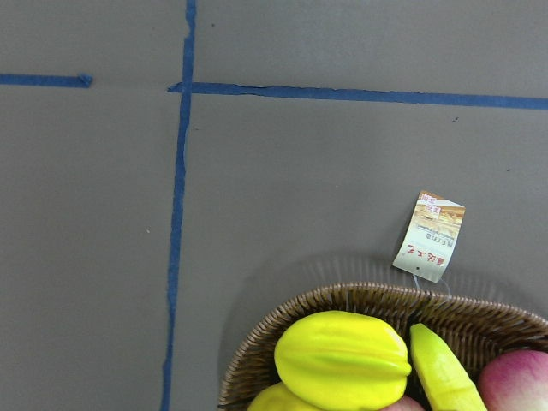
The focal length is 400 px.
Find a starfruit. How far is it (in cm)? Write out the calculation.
Pixel: (341, 360)
Opposite edges: (275, 360), (407, 360)
Size in pixels = 407 − 275 = 132 px
Physical size ≈ 10.0 cm
Distance = focal length × physical size / size in pixels = 400 × 10.0 / 132 = 30.3 cm
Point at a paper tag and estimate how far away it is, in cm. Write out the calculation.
Pixel: (426, 248)
Opposite edges: (416, 274), (445, 200)
Size in pixels = √((445 − 416)² + (274 − 200)²) = 79 px
Physical size ≈ 7.1 cm
Distance = focal length × physical size / size in pixels = 400 × 7.1 / 79 = 35.9 cm
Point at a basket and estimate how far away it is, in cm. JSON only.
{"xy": [480, 330], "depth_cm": 33.4}
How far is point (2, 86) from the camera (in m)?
0.369
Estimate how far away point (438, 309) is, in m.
0.320
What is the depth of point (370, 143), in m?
0.355
